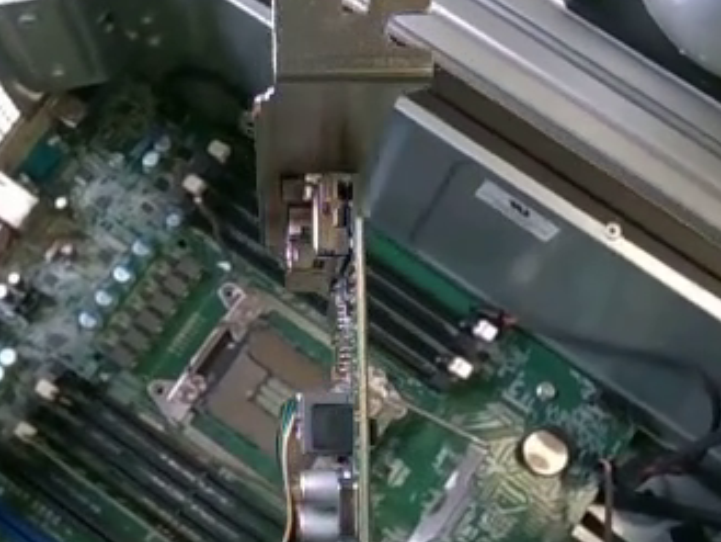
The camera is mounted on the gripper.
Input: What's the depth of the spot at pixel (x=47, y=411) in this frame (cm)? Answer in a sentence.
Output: The spot at pixel (x=47, y=411) sits 37.4 cm from the camera.
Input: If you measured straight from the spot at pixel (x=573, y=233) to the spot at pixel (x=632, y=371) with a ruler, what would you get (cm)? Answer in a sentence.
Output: The spot at pixel (x=573, y=233) and the spot at pixel (x=632, y=371) are 11.7 cm apart.
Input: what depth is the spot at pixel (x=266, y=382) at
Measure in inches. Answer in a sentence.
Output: Measured from the camera, the spot at pixel (x=266, y=382) is 15.5 in away.
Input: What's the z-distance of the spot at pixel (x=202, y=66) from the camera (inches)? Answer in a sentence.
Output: The z-distance from the camera to the spot at pixel (x=202, y=66) is 14.4 in.
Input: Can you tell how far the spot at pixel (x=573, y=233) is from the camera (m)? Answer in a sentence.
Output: The distance between the lens and the spot at pixel (x=573, y=233) is 0.283 m.
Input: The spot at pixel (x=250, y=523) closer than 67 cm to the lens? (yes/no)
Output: Yes.
